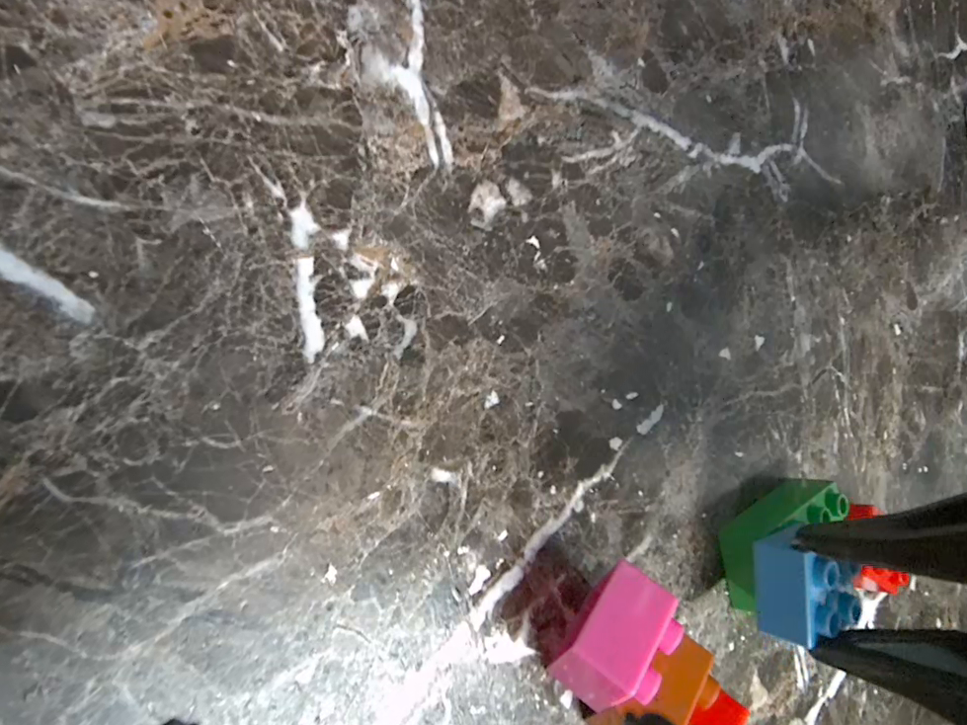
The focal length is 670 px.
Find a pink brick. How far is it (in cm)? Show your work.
Pixel: (626, 630)
Opposite edges: (587, 704), (658, 584)
Apparent size = √((658 - 587)² + (704 - 584)²) = 139 px
Physical size ≈ 3.9 cm
Depth = focal length × physical size / apparent size = 670 × 3.9 / 139 = 18.8 cm
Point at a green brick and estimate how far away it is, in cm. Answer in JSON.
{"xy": [797, 503], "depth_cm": 27.4}
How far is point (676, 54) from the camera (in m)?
0.281
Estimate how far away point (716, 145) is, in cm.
29.2
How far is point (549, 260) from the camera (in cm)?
22.9
